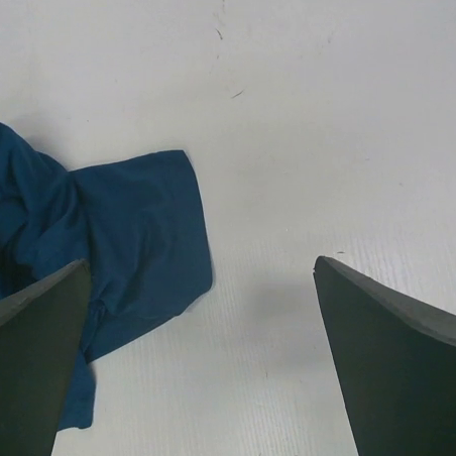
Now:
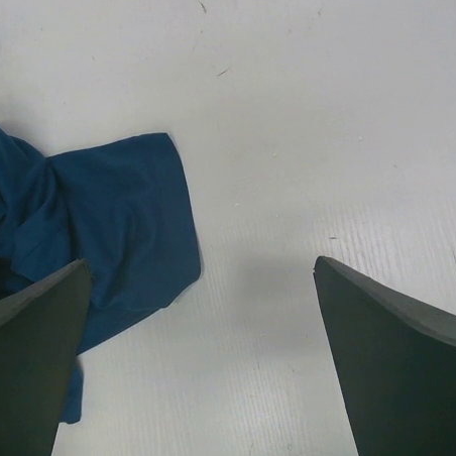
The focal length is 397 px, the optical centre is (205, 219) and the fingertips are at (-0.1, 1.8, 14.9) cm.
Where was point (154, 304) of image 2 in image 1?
[166, 312]
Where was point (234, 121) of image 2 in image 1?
[247, 140]
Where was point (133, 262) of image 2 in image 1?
[148, 272]
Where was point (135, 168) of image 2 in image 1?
[152, 183]
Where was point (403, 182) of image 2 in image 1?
[409, 200]
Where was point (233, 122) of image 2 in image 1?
[246, 141]
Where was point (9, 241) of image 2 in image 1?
[31, 248]
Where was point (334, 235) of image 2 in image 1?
[342, 250]
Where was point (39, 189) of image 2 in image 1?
[61, 200]
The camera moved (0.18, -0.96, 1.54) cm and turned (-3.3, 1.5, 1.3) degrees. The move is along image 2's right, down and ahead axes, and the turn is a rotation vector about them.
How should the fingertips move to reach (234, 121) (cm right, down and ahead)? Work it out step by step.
Same point in image 1: (247, 140)
Lens distortion: small
With the camera's turn undone = (247, 140) rotated by (3.3, -1.5, -1.3) degrees = (235, 115)
Shift in y = 115 − 121 = -6 px, too small to triangulate
Depth by eye ≈ 36.9 cm
Right of the camera = (x − centre x) × depth / focal length = (234 − 205) × 36.9 / 397 = 2.7 cm
Down from the camera = (y − centre y) × depth / focal length = (121 − 219) × 36.9 / 397 = -9.1 cm
From the fingertips = (right, down, depth) − fingertips = (2.7, -9.1, 36.9) − (-0.1, 1.8, 14.9) = (2.8, -10.9, 22.0) cm
Between the fingers? no
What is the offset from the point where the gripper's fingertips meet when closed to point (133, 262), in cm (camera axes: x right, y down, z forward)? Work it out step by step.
Same point in image 1: (148, 272)
Lens distortion: small
With the camera's turn undone = (148, 272) rotated by (3.3, -1.5, -1.3) degrees = (139, 250)
Shift in y = 250 − 262 = -12 px
Pixels from centre = 250 − 219 = 31 px
Depth = (focal length × move down − pixels from centre × move ahead) / shift = (397 × (-0.96) − 31 × 1.54) / (-12) = (-381.12 − 47.74) / (-12) = -428.86 / (-12) = 35.7 cm
Right of the camera = (x − centre x) × depth / focal length = (133 − 205) × 35.7 / 397 = -6.5 cm
Down from the camera = (y − centre y) × depth / focal length = (262 − 219) × 35.7 / 397 = 3.9 cm
From the fingertips = (right, down, depth) − fingertips = (-6.5, 3.9, 35.7) − (-0.1, 1.8, 14.9) = (-6.4, 2.1, 20.8) cm
Between the fingers? no
